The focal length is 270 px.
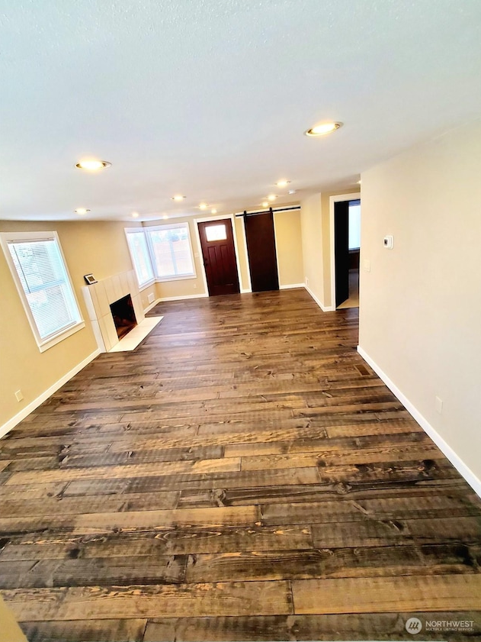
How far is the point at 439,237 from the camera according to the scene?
1.83 m

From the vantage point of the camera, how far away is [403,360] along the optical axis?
8.08 ft

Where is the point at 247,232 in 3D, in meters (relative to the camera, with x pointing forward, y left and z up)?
(7.05, -0.19, 2.34)

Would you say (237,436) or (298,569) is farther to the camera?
(237,436)

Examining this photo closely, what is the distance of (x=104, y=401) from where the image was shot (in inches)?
129

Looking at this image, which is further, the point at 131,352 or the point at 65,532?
the point at 131,352

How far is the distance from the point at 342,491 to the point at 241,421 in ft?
3.45

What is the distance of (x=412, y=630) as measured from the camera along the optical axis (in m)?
1.20

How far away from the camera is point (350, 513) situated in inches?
66.1

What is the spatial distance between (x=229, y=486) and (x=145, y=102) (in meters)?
2.22

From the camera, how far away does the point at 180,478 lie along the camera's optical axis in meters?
2.08

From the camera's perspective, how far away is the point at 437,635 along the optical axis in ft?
3.85

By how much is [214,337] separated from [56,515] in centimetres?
321

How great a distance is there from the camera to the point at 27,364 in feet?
10.8

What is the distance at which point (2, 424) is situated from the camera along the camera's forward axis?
288cm

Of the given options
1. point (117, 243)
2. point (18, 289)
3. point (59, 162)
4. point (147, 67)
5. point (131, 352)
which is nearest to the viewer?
point (147, 67)

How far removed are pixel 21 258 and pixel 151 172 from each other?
262cm

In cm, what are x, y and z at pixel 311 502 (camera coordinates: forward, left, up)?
(177, -47, -120)

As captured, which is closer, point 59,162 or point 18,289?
point 59,162

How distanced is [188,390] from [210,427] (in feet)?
2.56

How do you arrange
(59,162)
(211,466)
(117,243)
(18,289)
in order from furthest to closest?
1. (117,243)
2. (18,289)
3. (211,466)
4. (59,162)

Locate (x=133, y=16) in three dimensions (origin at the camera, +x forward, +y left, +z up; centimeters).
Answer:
(53, 21, 61)

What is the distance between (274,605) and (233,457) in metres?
0.94
